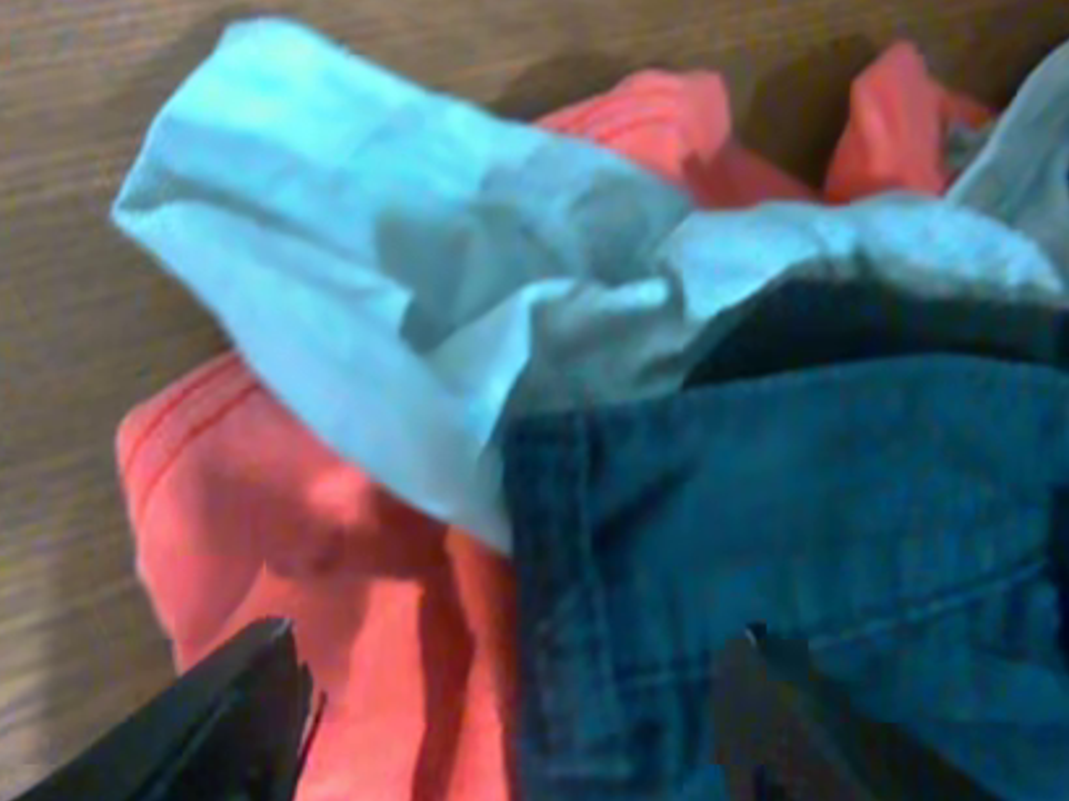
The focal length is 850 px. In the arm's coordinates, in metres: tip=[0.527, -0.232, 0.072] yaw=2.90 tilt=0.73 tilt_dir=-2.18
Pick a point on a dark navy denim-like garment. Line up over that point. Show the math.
Dark navy denim-like garment: pixel (882, 538)
Going straight down, the gripper lands at: (420, 632)
Error right in the picture ≈ 0.069 m
Error up in the picture ≈ 0.015 m
Picture right, in the arm's axes = (cos(yaw), sin(yaw)) = (cos(2.90), sin(2.90)) = (-0.971, 0.239)
Picture up, in the arm's axes = (-sin(yaw), cos(yaw)) = (-0.239, -0.971)
Move = error right * picture right + error up * picture up = 0.069 * (-0.971, 0.239) + 0.015 * (-0.239, -0.971) = (-0.071, 0.002) m
Goal = tip + move = (0.527, -0.232) + (-0.071, 0.002) = (0.456, -0.230) m
Distance to move = sqrt((-0.071)^2 + 0.002^2) = 0.071 m
Lined up before moving (within 0.02 m)? 0.071 >= 0.02, so no
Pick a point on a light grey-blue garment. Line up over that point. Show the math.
Light grey-blue garment: pixel (387, 254)
Going straight down, the gripper lands at: (420, 632)
Error right in the picture ≈ -0.007 m
Error up in the picture ≈ 0.068 m
Picture right, in the arm's axes = (cos(yaw), sin(yaw)) = (cos(2.90), sin(2.90)) = (-0.971, 0.239)
Picture up, in the arm's axes = (-sin(yaw), cos(yaw)) = (-0.239, -0.971)
Move = error right * picture right + error up * picture up = -0.007 * (-0.971, 0.239) + 0.068 * (-0.239, -0.971) = (-0.009, -0.068) m
Goal = tip + move = (0.527, -0.232) + (-0.009, -0.068) = (0.518, -0.300) m
Distance to move = sqrt((-0.009)^2 + (-0.068)^2) = 0.069 m
Lined up before moving (within 0.02 m)? 0.069 >= 0.02, so no
